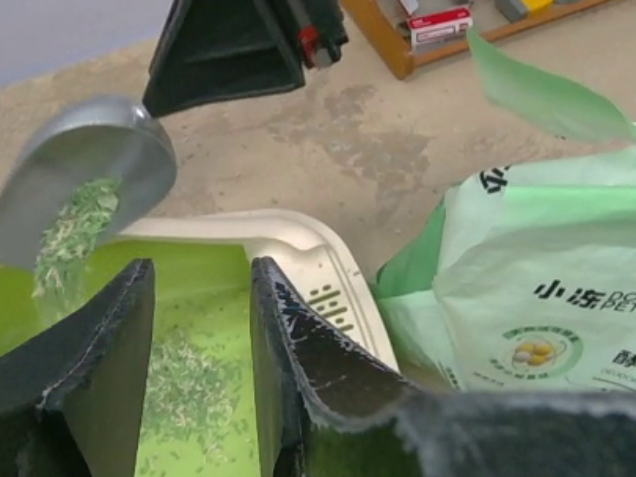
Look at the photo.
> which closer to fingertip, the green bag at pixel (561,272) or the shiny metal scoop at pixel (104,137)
shiny metal scoop
